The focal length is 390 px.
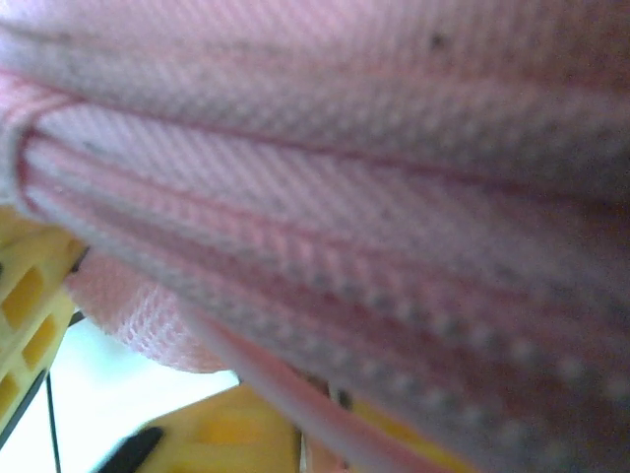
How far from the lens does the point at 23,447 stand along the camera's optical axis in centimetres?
16.3

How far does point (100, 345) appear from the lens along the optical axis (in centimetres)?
14.2

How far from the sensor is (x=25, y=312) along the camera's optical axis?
0.207ft

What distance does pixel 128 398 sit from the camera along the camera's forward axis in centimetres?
13.4

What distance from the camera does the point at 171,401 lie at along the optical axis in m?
0.12

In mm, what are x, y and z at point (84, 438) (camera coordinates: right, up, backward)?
(-86, -74, -144)

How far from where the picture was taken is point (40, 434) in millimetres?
157

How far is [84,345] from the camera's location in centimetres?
14.8

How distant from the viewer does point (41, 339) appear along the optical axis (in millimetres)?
74

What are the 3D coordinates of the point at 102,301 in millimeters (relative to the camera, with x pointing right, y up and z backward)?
(-47, -13, -86)

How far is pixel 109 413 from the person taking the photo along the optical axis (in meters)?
0.14

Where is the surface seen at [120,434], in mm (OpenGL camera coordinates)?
(-68, -67, -134)
